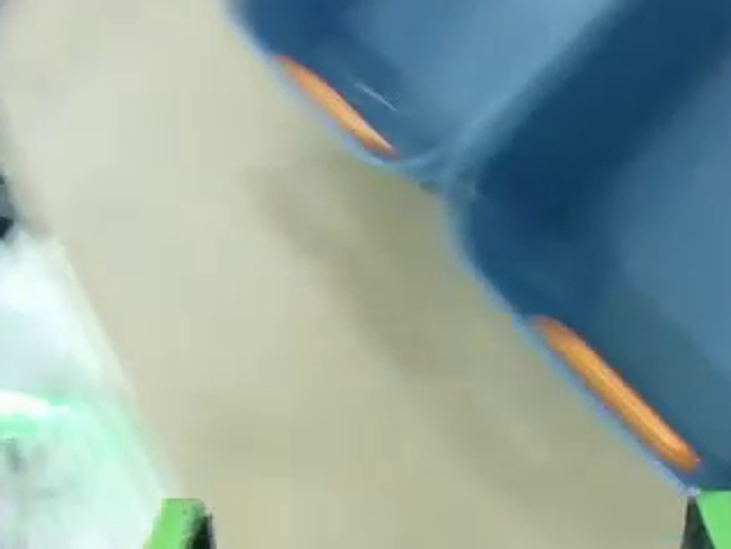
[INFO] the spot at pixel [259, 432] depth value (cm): 47.9
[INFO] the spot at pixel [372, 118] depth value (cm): 47.1
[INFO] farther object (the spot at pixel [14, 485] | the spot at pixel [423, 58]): spot at pixel [14, 485]
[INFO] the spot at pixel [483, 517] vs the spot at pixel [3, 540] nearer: spot at pixel [483, 517]
